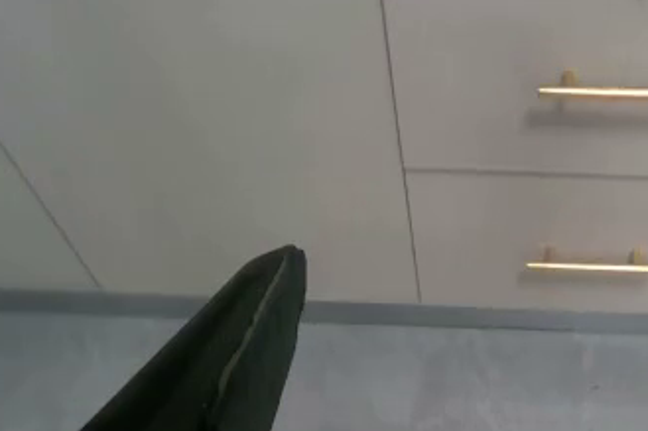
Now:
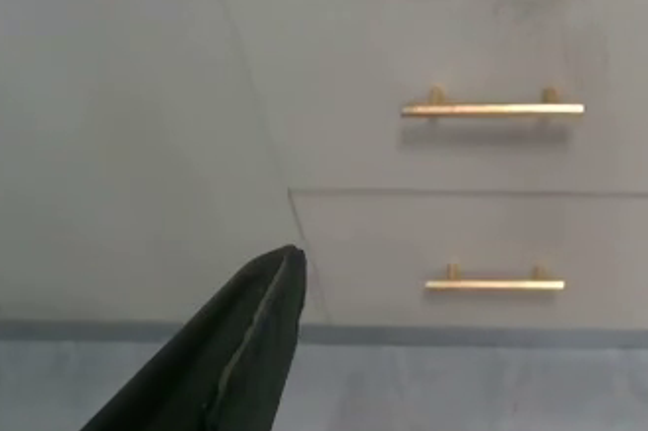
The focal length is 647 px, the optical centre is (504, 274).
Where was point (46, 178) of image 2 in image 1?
[166, 147]
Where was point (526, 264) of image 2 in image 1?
[620, 249]
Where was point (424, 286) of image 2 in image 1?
[524, 267]
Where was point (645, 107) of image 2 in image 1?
out of view
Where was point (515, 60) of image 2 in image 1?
out of view
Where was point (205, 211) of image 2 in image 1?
[316, 185]
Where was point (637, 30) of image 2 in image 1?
out of view
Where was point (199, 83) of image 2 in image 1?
[339, 58]
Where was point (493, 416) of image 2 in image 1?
[576, 397]
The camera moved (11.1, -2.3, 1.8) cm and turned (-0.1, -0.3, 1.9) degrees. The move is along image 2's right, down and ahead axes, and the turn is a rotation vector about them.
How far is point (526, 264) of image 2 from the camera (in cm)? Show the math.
Match in image 1: (620, 249)
Lens distortion: small
Corrected for the turn = (620, 249) rotated by (0.1, 0.3, -1.9) degrees = (623, 244)
Disparity in x = 623 - 526 = 97 px
Pixels from centre = 623 - 504 = 119 px
Depth = (focal length * move right - pixels from centre * move ahead) / disparity = (647 * 11.1 - 119 * 1.8) / 97 = (7181.7 - 214.2) / 97 = 6967.5 / 97 = 71.8 cm
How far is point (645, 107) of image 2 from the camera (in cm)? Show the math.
Match in image 1: out of view, so can't triangulate
Depth: about 55.9 cm
